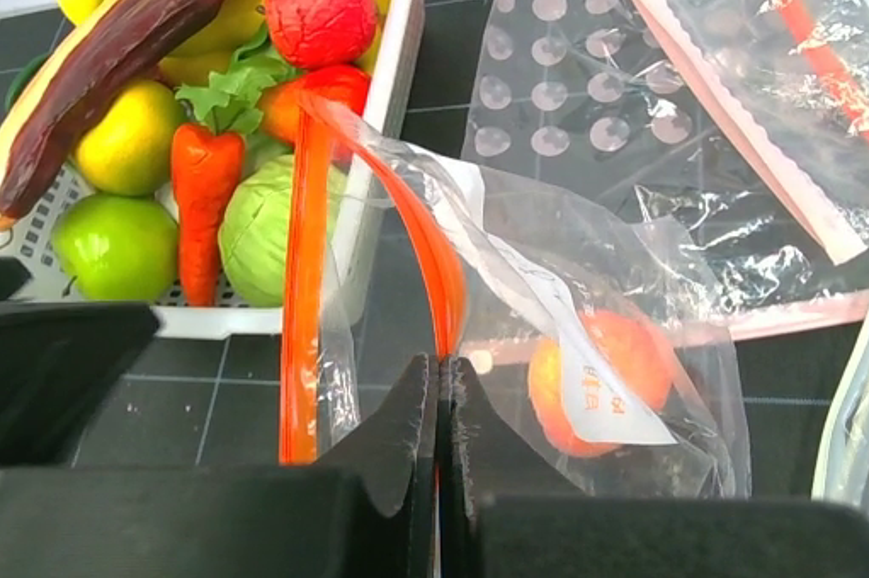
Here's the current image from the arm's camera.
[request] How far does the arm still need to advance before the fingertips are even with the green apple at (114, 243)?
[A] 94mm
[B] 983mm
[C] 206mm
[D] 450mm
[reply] C
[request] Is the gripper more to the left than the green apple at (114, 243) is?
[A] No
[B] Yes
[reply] A
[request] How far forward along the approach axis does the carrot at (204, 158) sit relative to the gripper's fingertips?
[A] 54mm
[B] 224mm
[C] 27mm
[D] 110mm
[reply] B
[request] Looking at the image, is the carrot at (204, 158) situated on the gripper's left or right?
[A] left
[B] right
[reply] A
